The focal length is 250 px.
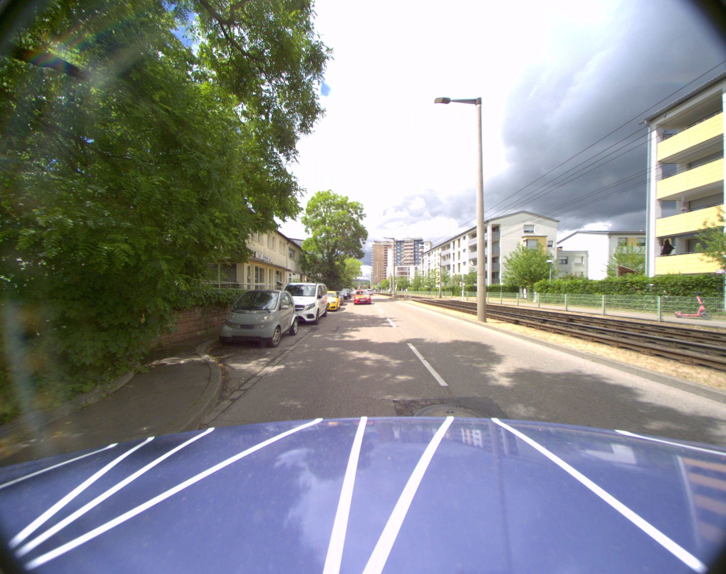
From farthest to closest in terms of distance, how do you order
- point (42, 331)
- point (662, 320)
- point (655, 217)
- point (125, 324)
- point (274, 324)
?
point (655, 217) > point (662, 320) > point (274, 324) > point (125, 324) > point (42, 331)

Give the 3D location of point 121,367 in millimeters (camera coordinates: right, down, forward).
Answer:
(-3339, 1070, 3503)

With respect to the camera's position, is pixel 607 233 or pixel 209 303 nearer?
pixel 209 303

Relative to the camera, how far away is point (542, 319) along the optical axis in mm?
14210

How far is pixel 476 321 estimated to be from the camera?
12341 mm

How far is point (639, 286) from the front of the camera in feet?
54.7

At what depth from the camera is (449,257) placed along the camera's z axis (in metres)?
66.4

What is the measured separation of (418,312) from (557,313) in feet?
29.3

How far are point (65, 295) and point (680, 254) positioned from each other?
30976 millimetres

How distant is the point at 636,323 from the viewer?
12.0 meters

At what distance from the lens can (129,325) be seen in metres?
3.44

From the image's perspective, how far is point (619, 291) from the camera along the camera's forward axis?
1792cm

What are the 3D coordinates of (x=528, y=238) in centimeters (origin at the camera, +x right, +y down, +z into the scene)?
(2801, -875, 4354)

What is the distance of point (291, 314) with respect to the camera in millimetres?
8478

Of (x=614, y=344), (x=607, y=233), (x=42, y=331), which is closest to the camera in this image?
(x=42, y=331)

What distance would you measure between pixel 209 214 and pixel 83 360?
223 centimetres

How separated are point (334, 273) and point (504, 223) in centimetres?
3180

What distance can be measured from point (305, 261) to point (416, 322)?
76.2 ft

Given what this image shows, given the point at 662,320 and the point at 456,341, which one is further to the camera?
the point at 662,320

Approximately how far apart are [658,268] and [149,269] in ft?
92.4

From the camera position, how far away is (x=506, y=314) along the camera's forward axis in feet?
56.2

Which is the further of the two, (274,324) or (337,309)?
(337,309)

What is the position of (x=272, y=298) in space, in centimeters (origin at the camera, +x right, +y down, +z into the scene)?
(-271, 25, 751)
